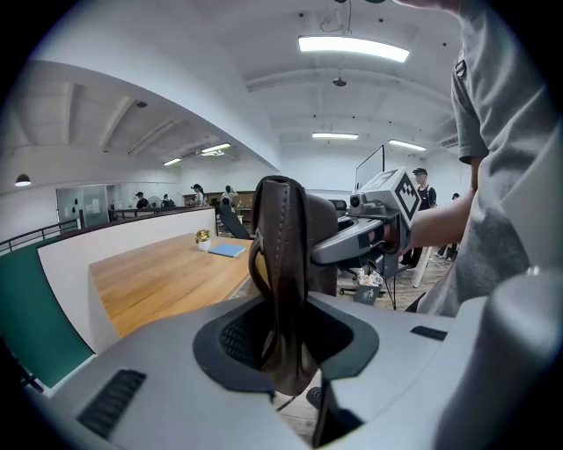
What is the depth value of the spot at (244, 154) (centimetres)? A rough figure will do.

About 513 centimetres

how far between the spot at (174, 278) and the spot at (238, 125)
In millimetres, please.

About 2651 millimetres

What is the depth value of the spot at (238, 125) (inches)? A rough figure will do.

About 82 inches

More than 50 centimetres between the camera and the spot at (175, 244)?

Yes

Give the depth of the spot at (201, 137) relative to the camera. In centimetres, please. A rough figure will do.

About 390 centimetres

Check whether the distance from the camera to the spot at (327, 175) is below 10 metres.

Yes

